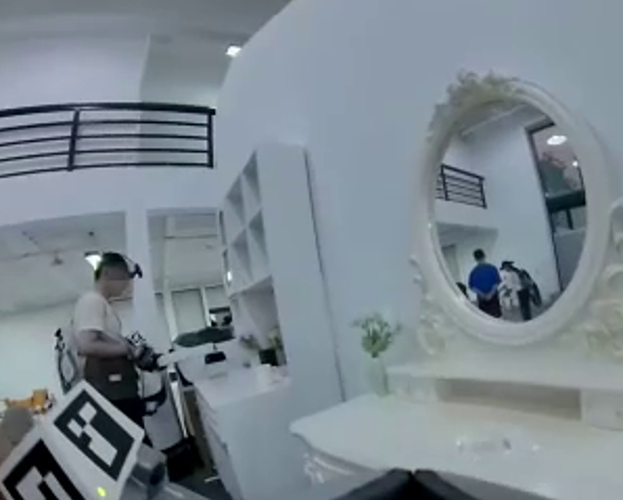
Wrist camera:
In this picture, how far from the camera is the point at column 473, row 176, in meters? I'd estimate 0.814 meters.
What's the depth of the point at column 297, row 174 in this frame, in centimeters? Roughly 168.1 centimeters.
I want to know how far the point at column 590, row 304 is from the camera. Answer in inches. Close to 18.9 inches.
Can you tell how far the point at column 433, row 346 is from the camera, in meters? Maybe 0.884 meters.
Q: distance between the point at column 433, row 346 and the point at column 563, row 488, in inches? About 24.8 inches.
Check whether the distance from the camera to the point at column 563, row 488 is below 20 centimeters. No.
